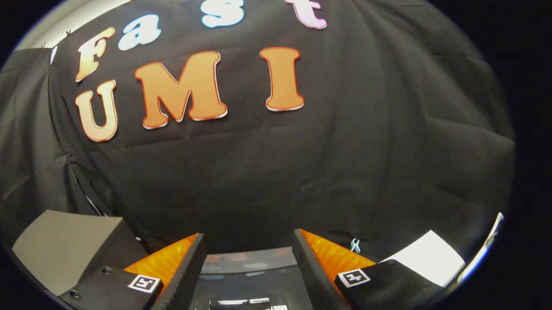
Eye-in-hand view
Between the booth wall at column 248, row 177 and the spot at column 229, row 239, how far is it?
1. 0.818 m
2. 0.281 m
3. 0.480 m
3
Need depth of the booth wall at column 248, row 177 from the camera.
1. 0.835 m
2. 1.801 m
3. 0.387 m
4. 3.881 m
1
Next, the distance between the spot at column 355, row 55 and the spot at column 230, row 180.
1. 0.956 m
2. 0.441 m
1
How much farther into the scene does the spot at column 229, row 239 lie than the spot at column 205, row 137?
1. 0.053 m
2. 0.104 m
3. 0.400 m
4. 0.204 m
4
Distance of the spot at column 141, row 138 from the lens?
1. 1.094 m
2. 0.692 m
2
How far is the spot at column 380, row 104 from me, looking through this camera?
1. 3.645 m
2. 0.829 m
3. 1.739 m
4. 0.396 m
2
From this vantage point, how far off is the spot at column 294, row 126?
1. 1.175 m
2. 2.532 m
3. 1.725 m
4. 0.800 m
4
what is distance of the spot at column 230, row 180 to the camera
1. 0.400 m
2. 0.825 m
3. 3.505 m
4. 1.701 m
2
